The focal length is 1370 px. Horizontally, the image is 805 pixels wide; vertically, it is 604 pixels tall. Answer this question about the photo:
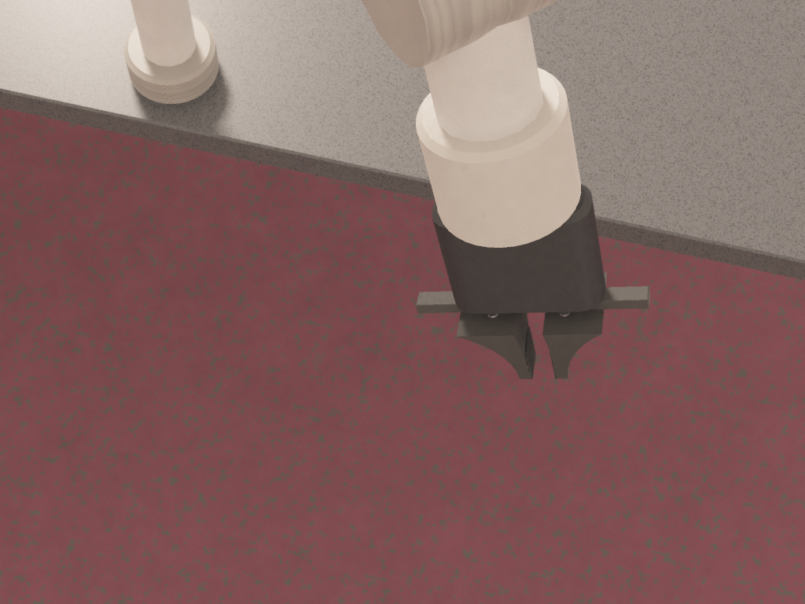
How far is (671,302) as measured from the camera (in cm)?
198.8

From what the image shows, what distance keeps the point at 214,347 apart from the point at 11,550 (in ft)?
1.264

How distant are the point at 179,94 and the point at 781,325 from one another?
44.23 inches

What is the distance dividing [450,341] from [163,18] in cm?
95.0

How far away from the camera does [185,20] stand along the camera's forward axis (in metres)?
1.102

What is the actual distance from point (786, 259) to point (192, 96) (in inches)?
20.00

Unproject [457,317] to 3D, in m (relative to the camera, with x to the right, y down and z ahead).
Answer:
(0.078, 0.022, 1.970)

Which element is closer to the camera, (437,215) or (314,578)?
(437,215)

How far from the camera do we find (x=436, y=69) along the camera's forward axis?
0.533 m

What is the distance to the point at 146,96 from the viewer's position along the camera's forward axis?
115.7 centimetres

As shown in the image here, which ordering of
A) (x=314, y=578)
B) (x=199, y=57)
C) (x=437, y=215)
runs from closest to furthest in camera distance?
(x=437, y=215)
(x=199, y=57)
(x=314, y=578)

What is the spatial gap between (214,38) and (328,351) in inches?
33.08

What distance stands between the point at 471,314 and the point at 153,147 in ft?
4.938

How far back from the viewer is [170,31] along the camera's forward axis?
109.8 cm

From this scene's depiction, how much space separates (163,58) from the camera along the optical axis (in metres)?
1.127

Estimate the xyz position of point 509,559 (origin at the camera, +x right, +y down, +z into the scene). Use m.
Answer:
(0.142, 0.340, 1.814)

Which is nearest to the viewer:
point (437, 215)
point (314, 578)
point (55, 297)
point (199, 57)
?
point (437, 215)

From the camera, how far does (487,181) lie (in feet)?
1.817

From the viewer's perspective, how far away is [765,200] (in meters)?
1.133

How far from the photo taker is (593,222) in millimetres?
603

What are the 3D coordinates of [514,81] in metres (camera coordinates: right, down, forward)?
(0.044, -0.086, 0.534)

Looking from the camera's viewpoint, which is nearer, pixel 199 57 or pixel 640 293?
pixel 640 293

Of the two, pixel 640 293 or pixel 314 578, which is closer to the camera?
pixel 640 293
